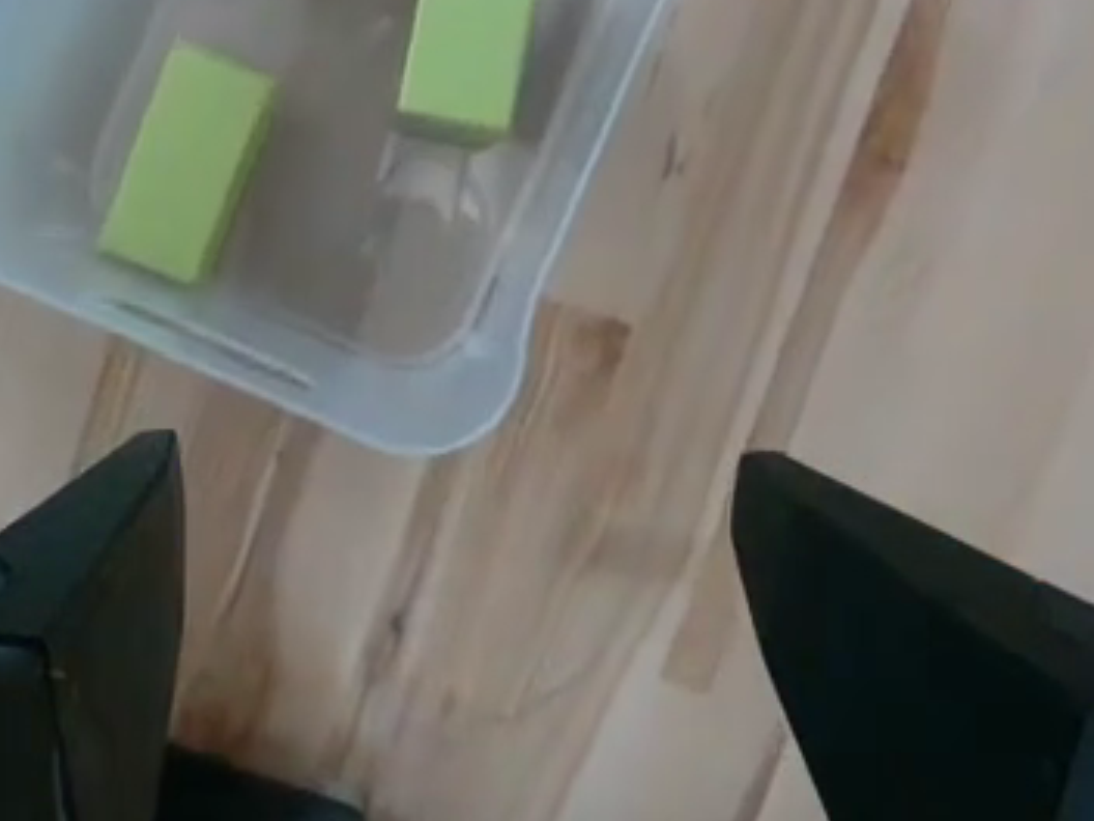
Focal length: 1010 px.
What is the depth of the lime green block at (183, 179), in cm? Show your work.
Real size: about 6.1 cm
Edge pixels: (150, 267), (229, 61)
Size in the image = sqrt((229 - 150)^2 + (267 - 61)^2) = 221 px
Depth = focal length * real size / size in the image = 1010 * 6.1 / 221 = 27.9 cm
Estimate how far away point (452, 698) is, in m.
0.307
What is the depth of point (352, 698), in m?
0.306
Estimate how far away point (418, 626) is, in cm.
30.5
